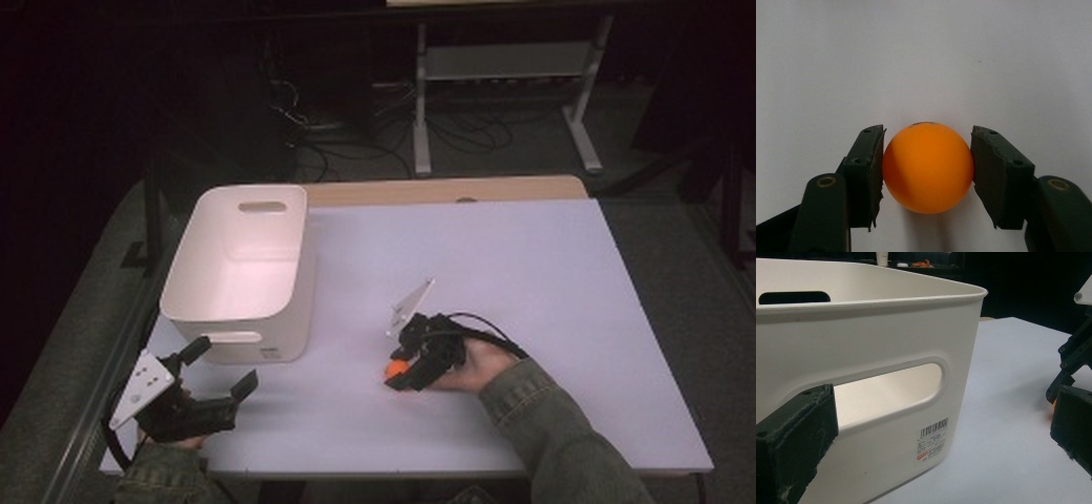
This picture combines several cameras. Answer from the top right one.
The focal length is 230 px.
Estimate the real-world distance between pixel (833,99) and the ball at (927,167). 9.3 cm.
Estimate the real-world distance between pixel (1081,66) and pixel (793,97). 17.6 cm.
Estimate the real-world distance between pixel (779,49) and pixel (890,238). 14.4 cm.
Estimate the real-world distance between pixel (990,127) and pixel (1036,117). 2.6 cm.
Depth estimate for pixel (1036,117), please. 13.0 cm.
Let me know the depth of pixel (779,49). 15.2 cm.
